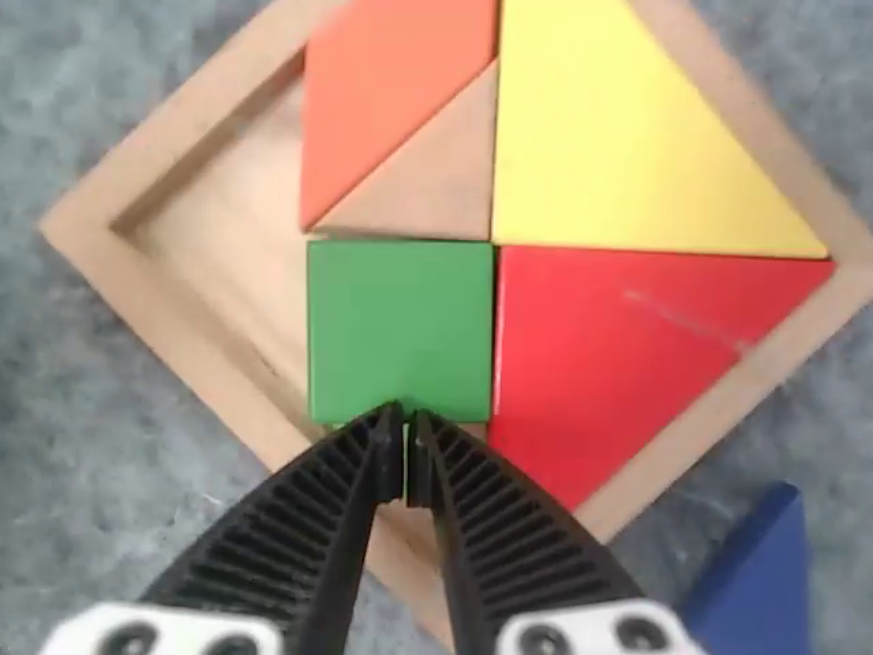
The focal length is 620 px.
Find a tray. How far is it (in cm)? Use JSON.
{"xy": [206, 266], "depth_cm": 12.9}
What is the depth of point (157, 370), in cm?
12.9
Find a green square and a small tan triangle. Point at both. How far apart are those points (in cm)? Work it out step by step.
Green square: pixel (401, 328), depth ≈ 12.4 cm
Small tan triangle: pixel (430, 179), depth ≈ 12.2 cm
Difference across the image ≈ 3.0 cm
Depth difference = 12.4 − 12.2 = 0.2 cm
Distance = √(difference across the image² + depth difference²) = √(3.0² + 0.2²) = 3.0 cm
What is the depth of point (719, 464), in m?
0.137
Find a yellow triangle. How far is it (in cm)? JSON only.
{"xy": [614, 138], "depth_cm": 12.2}
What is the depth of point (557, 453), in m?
0.126
